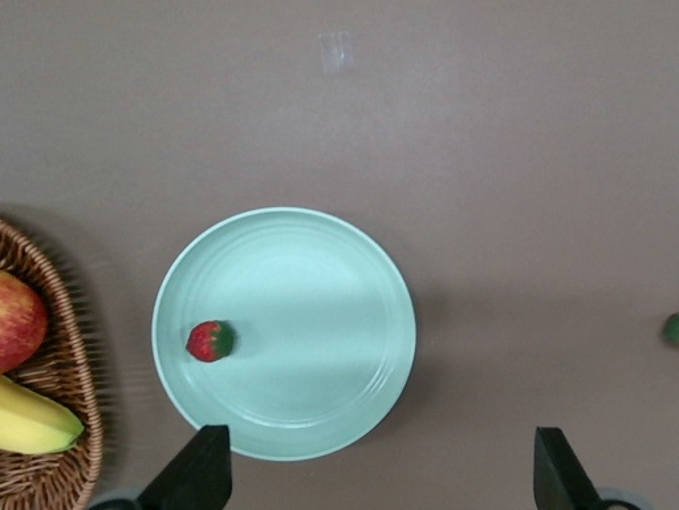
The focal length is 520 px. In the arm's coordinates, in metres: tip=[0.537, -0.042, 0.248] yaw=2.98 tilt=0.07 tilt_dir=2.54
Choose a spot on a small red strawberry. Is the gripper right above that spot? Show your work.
Small red strawberry: at (214, 338)
Going straight down, the gripper lands at: (383, 286)
Gap right in the picture ≈ -0.127 m
Gap up in the picture ≈ -0.032 m
Picture right, in the arm's axes = (cos(yaw), sin(yaw)) = (cos(2.98), sin(2.98)) = (-0.987, 0.161)
Picture up, in the arm's axes = (-sin(yaw), cos(yaw)) = (-0.161, -0.987)
Move = gap right × picture right + gap up × picture up = -0.127 × (-0.987, 0.161) + (-0.032) × (-0.161, -0.987) = (0.131, 0.011) m
Target = tip + move = (0.537, -0.042) + (0.131, 0.011) = (0.668, -0.031) m
Distance to move = √(0.131² + 0.011²) = 0.131 m
Lined up (within 0.02 m)? 0.131 ≥ 0.02, so no
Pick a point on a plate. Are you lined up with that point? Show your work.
Plate: at (313, 298)
Going straight down, the gripper lands at: (383, 286)
Gap right in the picture ≈ -0.055 m
Gap up in the picture ≈ -0.010 m
Picture right, in the arm's axes = (cos(yaw), sin(yaw)) = (cos(2.98), sin(2.98)) = (-0.987, 0.161)
Picture up, in the arm's axes = (-sin(yaw), cos(yaw)) = (-0.161, -0.987)
Move = gap right × picture right + gap up × picture up = -0.055 × (-0.987, 0.161) + (-0.010) × (-0.161, -0.987) = (0.056, 0.001) m
Target = tip + move = (0.537, -0.042) + (0.056, 0.001) = (0.593, -0.041) m
Distance to move = √(0.056² + 0.001²) = 0.056 m
Lined up (within 0.02 m)? 0.056 ≥ 0.02, so no
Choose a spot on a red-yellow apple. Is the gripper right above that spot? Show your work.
Red-yellow apple: at (16, 307)
Going straight down, the gripper lands at: (383, 286)
Gap right in the picture ≈ -0.248 m
Gap up in the picture ≈ 0.001 m
Picture right, in the arm's axes = (cos(yaw), sin(yaw)) = (cos(2.98), sin(2.98)) = (-0.987, 0.161)
Picture up, in the arm's axes = (-sin(yaw), cos(yaw)) = (-0.161, -0.987)
Move = gap right × picture right + gap up × picture up = -0.248 × (-0.987, 0.161) + 0.001 × (-0.161, -0.987) = (0.245, -0.041) m
Target = tip + move = (0.537, -0.042) + (0.245, -0.041) = (0.782, -0.083) m
Distance to move = √(0.245² + (-0.041)²) = 0.248 m
Lined up (within 0.02 m)? 0.248 ≥ 0.02, so no
